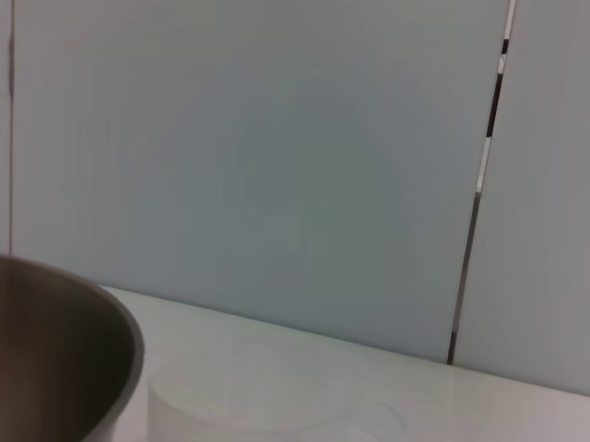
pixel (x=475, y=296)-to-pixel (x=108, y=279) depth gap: 3.7 in
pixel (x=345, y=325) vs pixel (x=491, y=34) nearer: pixel (x=491, y=34)
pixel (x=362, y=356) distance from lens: 16.4 in
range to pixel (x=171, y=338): 16.1 in
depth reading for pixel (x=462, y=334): 16.2 in
